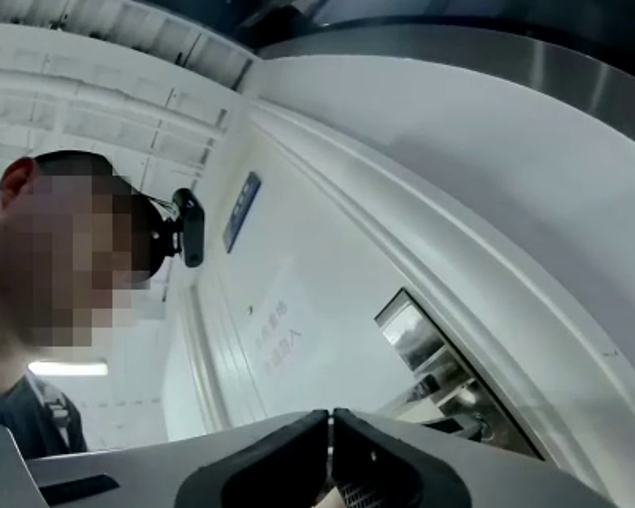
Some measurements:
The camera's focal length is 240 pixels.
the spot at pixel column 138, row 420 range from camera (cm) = 216.1
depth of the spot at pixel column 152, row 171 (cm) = 119.3
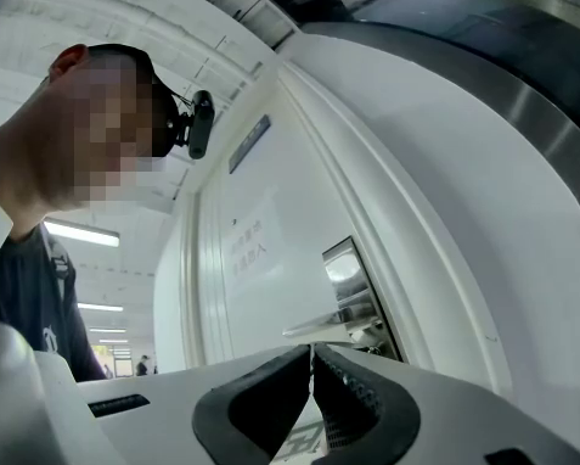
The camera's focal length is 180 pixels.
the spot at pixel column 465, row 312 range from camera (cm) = 13.3
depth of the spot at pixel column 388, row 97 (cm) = 29.8
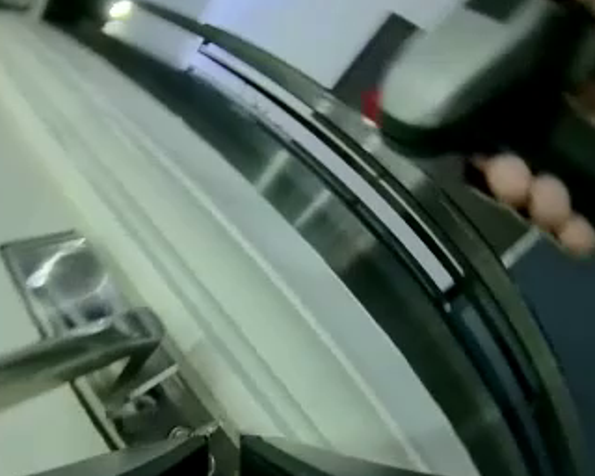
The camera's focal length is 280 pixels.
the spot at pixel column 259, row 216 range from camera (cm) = 41.6
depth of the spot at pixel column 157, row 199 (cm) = 24.4
